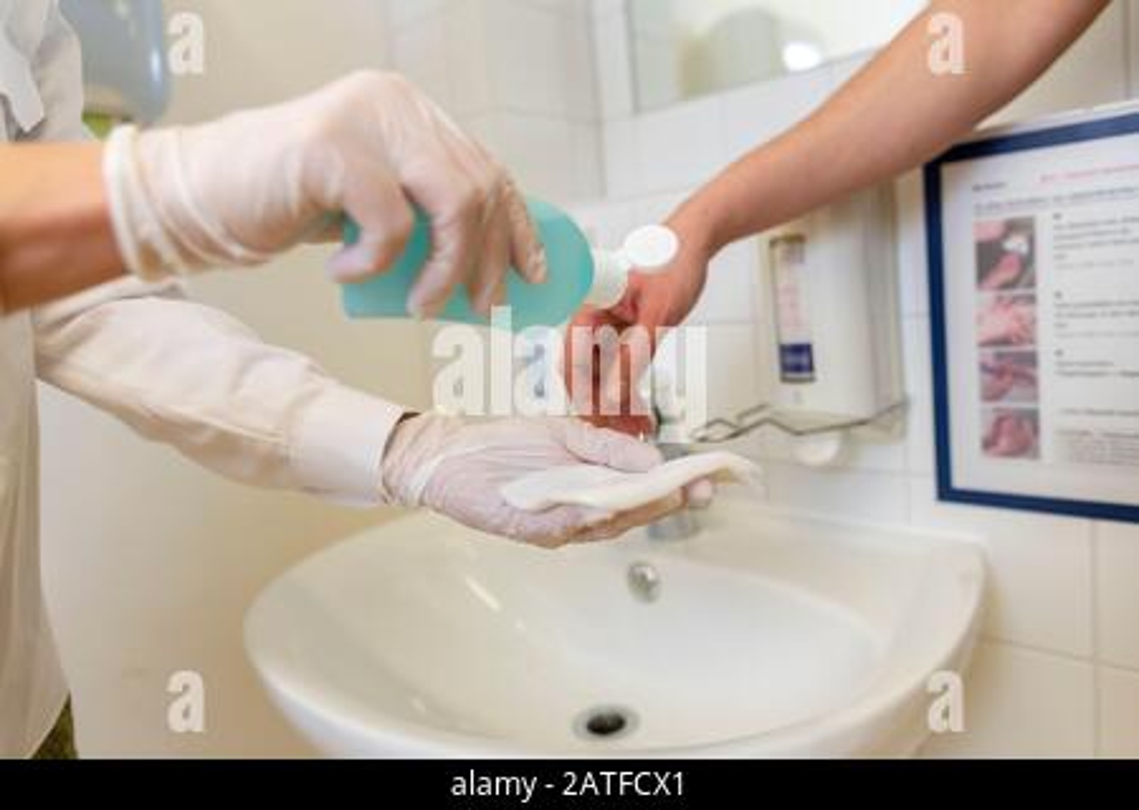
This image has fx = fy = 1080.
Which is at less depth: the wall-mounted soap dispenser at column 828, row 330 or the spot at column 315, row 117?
In the comparison between the wall-mounted soap dispenser at column 828, row 330 and the spot at column 315, row 117, the closer to the camera is the spot at column 315, row 117.

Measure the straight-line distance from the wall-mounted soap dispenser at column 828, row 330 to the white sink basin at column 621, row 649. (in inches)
The 3D distance between the wall-mounted soap dispenser at column 828, row 330 and the white sink basin at column 621, row 649 comes to 12.1 in.

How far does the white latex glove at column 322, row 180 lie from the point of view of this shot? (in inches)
In this image, the depth of the white latex glove at column 322, row 180 is roughly 17.6 in.

